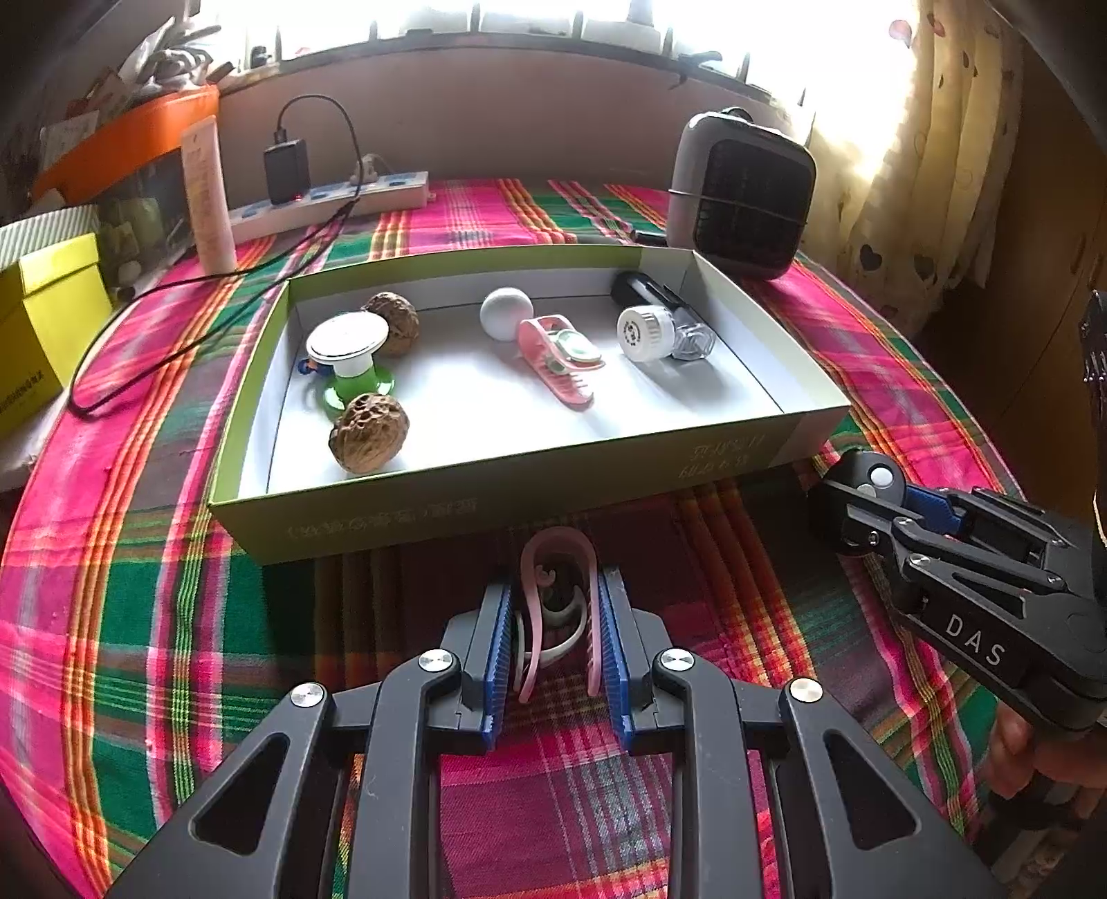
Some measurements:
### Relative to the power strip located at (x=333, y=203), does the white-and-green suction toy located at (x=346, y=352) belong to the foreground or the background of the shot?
the foreground

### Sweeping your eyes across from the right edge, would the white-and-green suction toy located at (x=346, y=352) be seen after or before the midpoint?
after

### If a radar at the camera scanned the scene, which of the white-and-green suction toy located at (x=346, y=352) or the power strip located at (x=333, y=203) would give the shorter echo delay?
the white-and-green suction toy

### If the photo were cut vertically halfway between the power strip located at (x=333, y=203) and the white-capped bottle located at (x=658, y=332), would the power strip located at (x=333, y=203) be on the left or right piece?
left

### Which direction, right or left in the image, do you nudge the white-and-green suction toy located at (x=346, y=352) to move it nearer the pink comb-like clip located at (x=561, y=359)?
right

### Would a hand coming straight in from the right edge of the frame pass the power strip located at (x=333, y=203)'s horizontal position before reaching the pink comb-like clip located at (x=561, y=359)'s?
no

